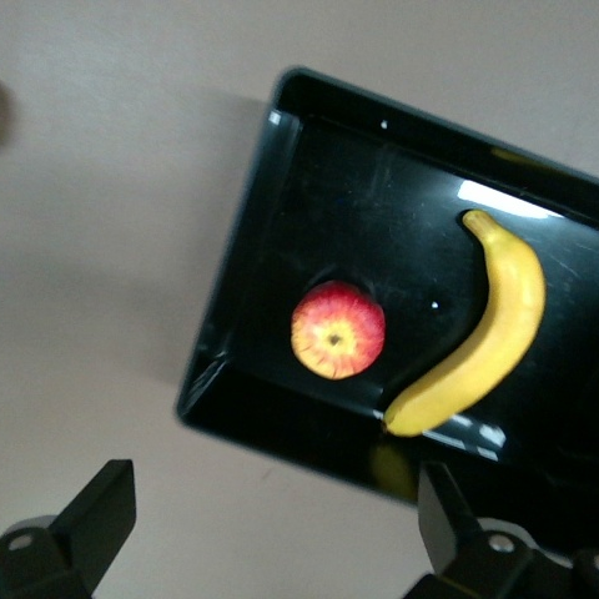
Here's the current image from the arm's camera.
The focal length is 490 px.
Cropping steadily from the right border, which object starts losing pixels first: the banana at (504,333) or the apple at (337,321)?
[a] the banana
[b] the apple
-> a
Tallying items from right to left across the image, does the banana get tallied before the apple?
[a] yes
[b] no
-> a
